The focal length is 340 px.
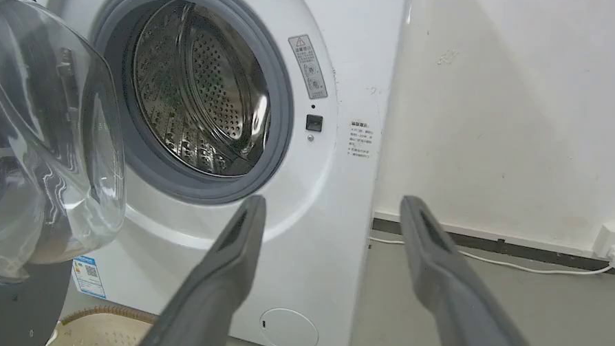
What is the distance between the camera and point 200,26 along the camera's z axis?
0.83 meters

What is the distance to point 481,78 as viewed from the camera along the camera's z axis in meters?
0.84

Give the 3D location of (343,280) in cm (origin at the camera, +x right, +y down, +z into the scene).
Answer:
(5.8, 17.0, 52.7)

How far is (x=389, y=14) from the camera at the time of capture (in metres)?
0.38

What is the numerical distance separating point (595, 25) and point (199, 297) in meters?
1.02

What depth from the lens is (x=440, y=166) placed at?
3.121 ft

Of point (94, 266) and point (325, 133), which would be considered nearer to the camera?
point (325, 133)

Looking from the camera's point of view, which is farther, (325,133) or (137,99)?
(137,99)

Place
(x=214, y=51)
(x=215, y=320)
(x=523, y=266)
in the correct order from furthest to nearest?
1. (x=523, y=266)
2. (x=214, y=51)
3. (x=215, y=320)

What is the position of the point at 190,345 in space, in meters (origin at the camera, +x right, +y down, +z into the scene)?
(-0.023, 0.034, 0.066)

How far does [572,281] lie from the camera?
0.89 m

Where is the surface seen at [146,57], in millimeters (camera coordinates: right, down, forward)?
(-288, -208, 626)

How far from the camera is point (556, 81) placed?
795 millimetres

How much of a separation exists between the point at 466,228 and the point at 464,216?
42 mm

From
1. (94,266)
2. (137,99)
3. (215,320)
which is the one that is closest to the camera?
(215,320)

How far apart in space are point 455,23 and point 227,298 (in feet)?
3.01

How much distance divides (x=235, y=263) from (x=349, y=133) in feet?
1.20

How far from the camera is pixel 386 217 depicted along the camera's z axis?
105.7 centimetres

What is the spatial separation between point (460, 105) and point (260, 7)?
64.7 cm

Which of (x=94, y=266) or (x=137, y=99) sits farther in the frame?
(x=94, y=266)

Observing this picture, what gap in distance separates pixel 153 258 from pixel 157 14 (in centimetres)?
42.1

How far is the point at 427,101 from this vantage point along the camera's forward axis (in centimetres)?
90.0

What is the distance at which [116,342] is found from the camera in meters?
0.57
